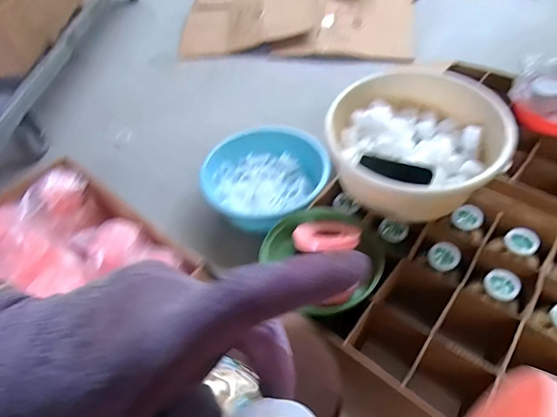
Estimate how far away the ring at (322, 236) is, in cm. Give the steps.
Edges: (292, 239), (361, 233)
Physical size ≈ 14.0 cm
Size in the image = sqrt((361 - 292)^2 + (239 - 233)^2) = 69 px
Focal length ≈ 380 px
Depth = focal length * physical size / size in the image = 380 * 14.0 / 69 = 77.1 cm
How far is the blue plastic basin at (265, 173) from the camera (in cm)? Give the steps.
Edges: (198, 176), (330, 176)
Physical size ≈ 39.7 cm
Size in the image = 330 - 198 = 132 px
Depth = focal length * physical size / size in the image = 380 * 39.7 / 132 = 114.3 cm
